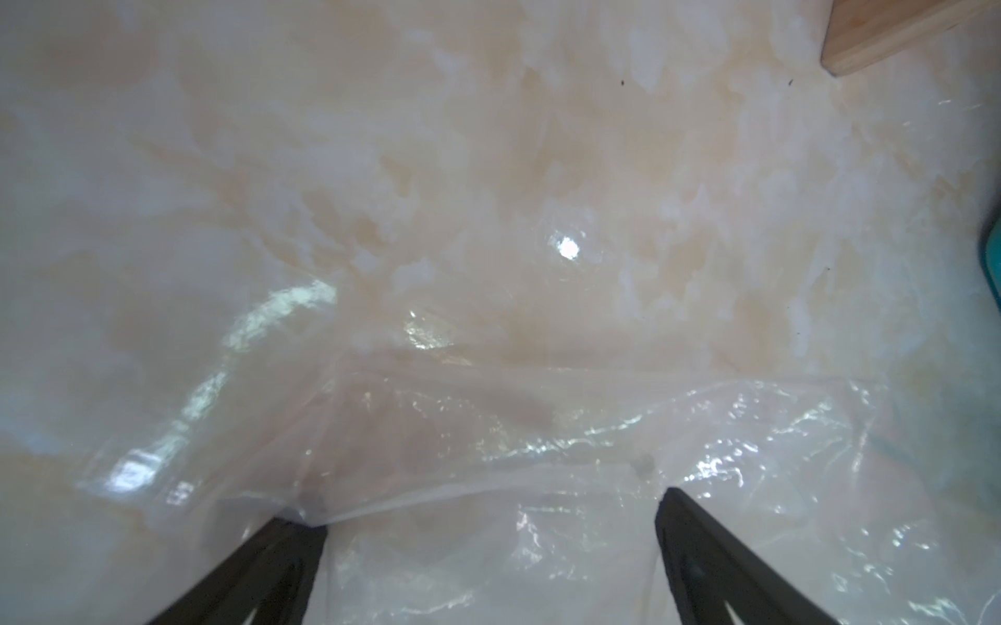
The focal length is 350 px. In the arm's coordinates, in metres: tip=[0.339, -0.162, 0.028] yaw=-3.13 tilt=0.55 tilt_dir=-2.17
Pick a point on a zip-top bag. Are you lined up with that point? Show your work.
Zip-top bag: at (488, 449)
Where the gripper would land: (476, 473)
Gap right in the image ≈ 0.004 m
Gap up in the image ≈ 0.007 m
Image right, in the arm's axes = (cos(yaw), sin(yaw)) = (cos(-3.13), sin(-3.13)) = (-1.000, -0.012)
Image up, in the arm's axes = (-sin(yaw), cos(yaw)) = (0.012, -1.000)
Move = gap right · image right + gap up · image up = 0.004 · (-1.000, -0.012) + 0.007 · (0.012, -1.000) = (-0.004, -0.007) m
Goal = tip + move = (0.339, -0.162) + (-0.004, -0.007) = (0.335, -0.169) m
Length of the move = √((-0.004)² + (-0.007)²) = 0.008 m
Lined up (within 0.02 m)? 0.008 < 0.02, so yes
